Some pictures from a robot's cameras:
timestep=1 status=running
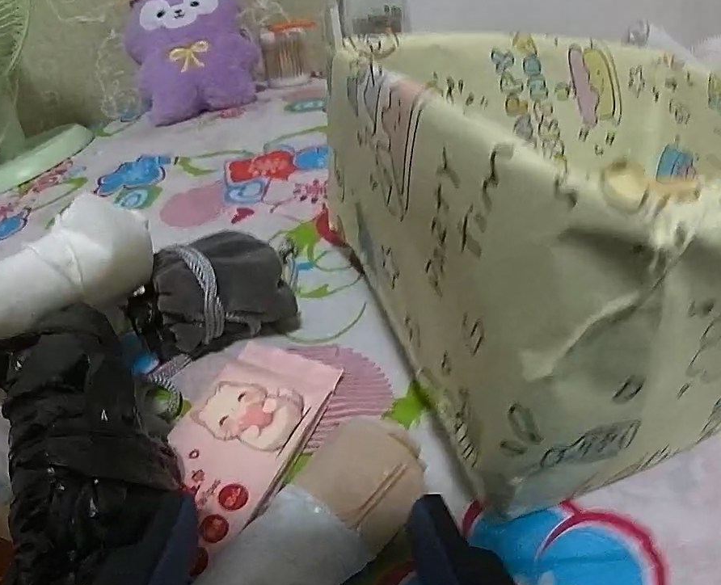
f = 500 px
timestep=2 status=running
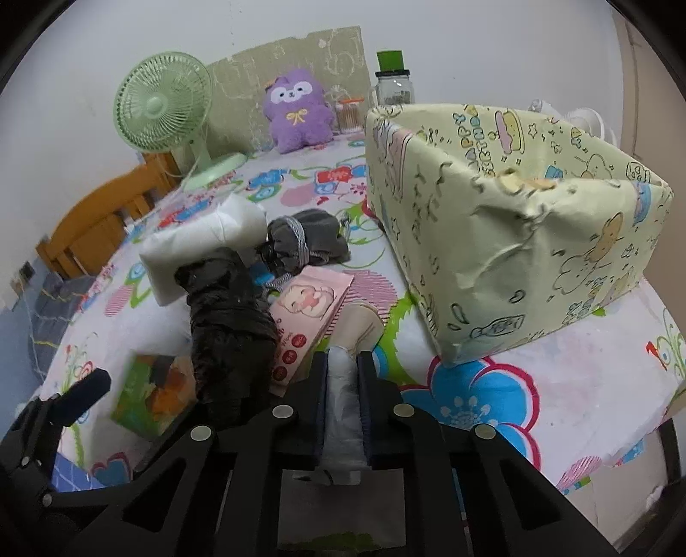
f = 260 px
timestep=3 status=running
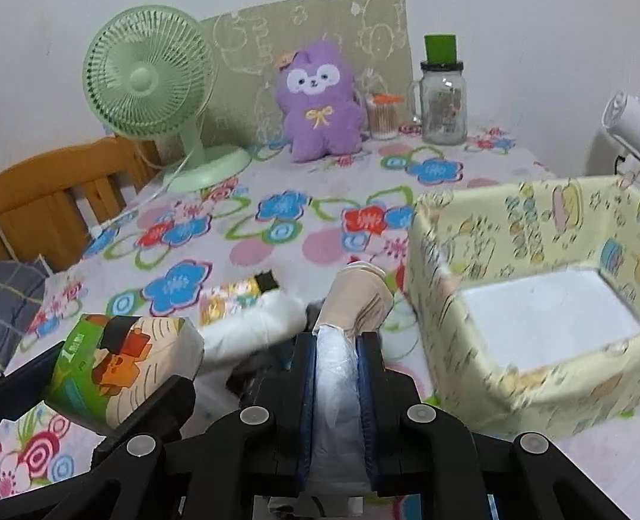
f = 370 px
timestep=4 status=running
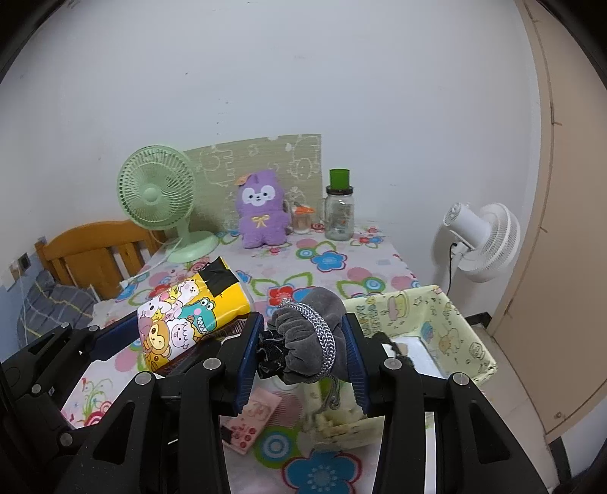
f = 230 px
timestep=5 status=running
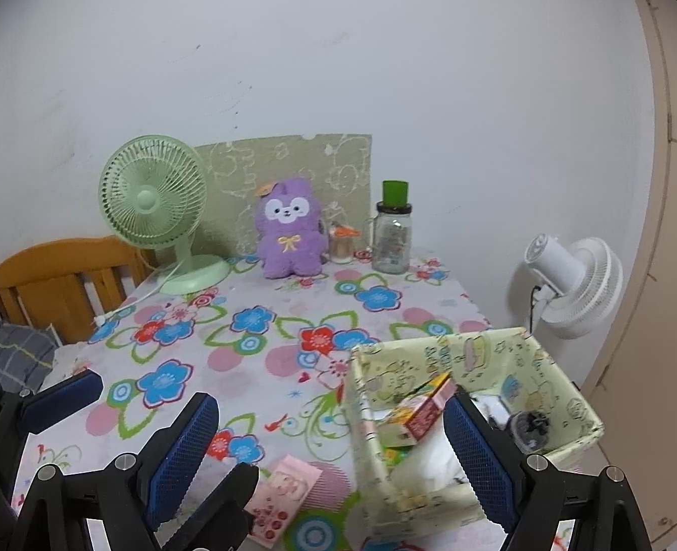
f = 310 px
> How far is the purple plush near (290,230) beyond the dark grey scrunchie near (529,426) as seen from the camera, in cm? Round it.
Depth difference is 39 cm.
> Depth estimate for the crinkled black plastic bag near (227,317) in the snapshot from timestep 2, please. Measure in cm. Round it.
Maybe 11 cm.
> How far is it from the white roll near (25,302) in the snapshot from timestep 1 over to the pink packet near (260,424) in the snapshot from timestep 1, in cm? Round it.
Straight line: 8 cm.
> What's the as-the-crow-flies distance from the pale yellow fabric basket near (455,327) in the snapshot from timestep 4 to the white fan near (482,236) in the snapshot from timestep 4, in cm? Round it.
I get 54 cm.
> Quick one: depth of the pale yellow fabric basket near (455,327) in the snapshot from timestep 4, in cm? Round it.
It's about 23 cm away.
